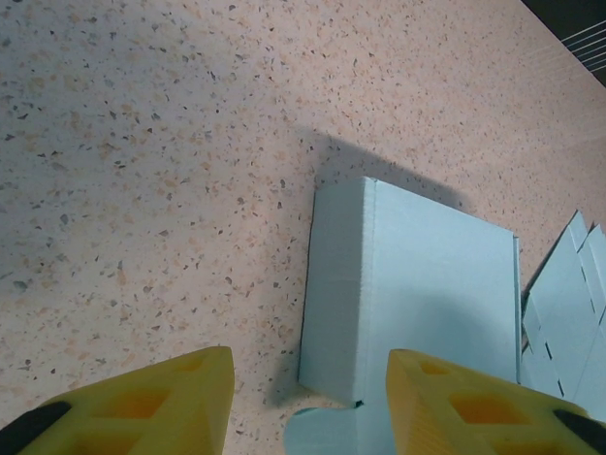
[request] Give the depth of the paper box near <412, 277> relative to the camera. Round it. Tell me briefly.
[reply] Roughly 19 cm from the viewpoint.
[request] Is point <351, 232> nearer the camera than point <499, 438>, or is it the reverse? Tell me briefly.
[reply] Looks like point <499, 438>.
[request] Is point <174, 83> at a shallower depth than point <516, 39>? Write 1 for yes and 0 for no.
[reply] 1
